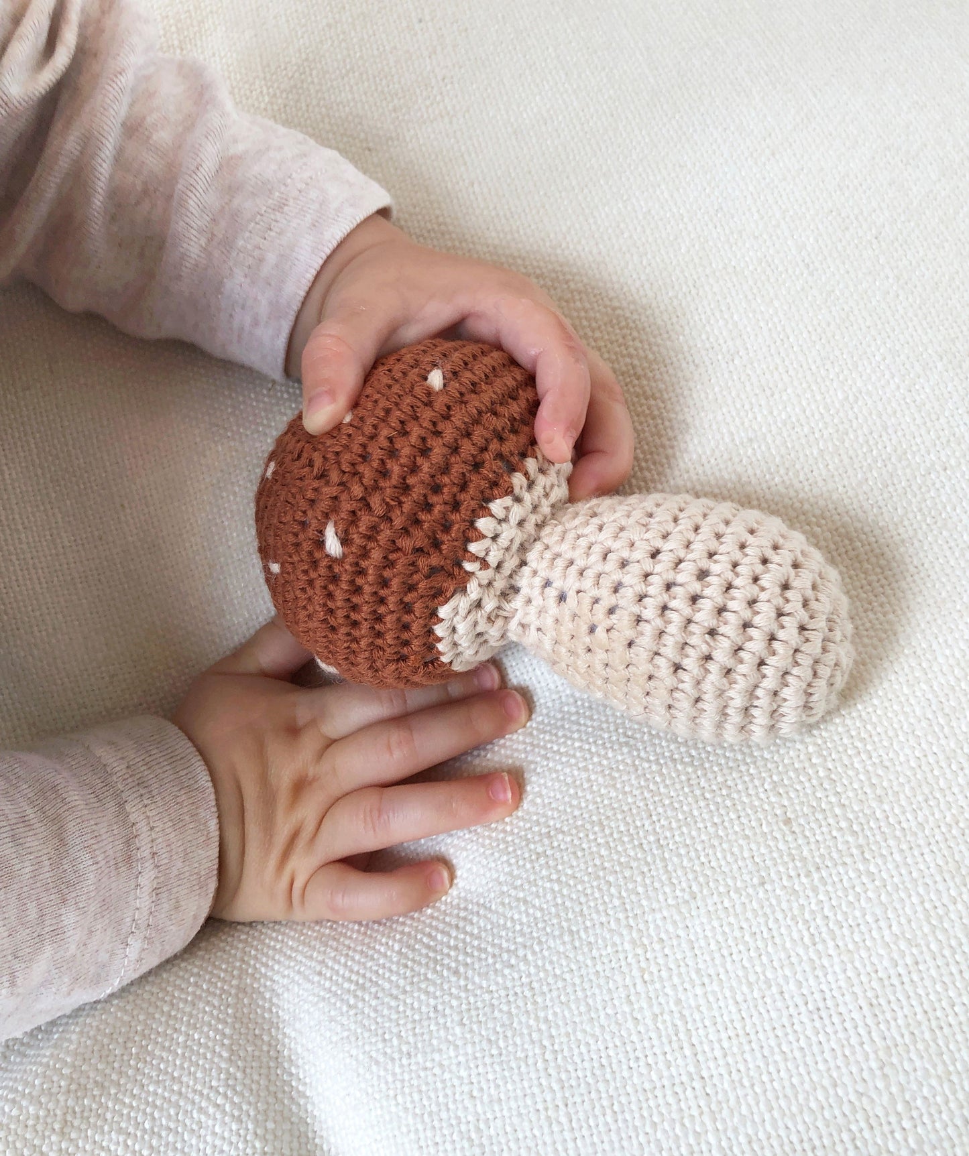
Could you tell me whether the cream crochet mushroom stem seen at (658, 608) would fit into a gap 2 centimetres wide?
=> no
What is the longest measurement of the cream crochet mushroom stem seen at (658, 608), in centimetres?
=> 9.0 centimetres
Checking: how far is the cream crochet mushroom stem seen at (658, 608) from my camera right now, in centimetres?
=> 28.2 centimetres
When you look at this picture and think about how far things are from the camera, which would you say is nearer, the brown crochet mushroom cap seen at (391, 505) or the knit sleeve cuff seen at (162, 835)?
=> the brown crochet mushroom cap
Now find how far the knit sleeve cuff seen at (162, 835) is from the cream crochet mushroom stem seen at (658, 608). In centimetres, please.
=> 15.7 centimetres
